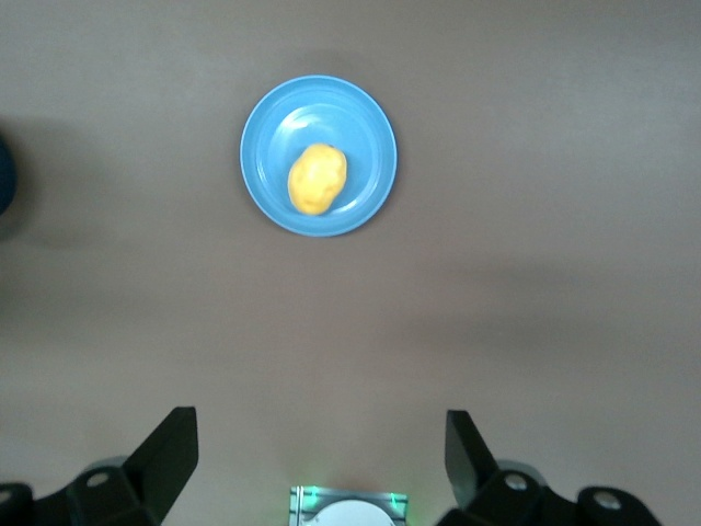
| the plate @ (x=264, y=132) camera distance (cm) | 54.5 |
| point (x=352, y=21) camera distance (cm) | 52.0 |
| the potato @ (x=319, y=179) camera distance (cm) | 52.1 |
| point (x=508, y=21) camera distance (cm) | 51.9 |
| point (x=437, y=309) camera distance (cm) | 61.9 |
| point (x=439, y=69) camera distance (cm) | 53.4 |
